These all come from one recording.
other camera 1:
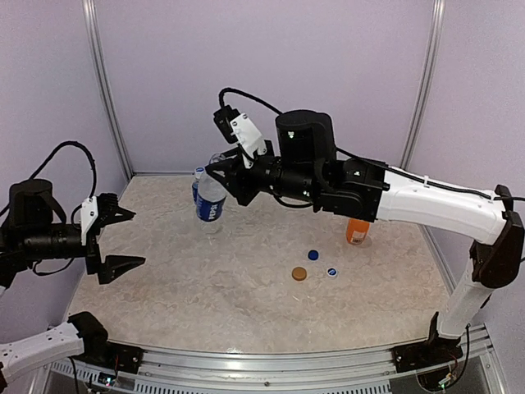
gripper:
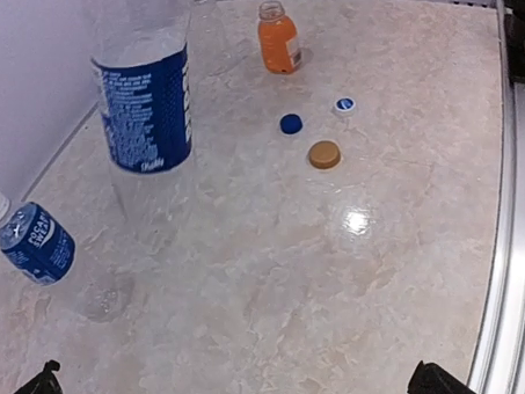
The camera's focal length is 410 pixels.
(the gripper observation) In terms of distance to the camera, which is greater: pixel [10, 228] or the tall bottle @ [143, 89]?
Pixel [10, 228]
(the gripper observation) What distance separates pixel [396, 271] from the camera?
16.0 in
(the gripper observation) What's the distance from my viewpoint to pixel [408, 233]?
16.9 in
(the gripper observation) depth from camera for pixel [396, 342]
14.3 in
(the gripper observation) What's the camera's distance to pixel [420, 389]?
3.6 in
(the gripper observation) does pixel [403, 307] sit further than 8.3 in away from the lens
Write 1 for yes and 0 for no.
1
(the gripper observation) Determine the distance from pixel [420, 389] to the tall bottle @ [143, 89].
6.4 in
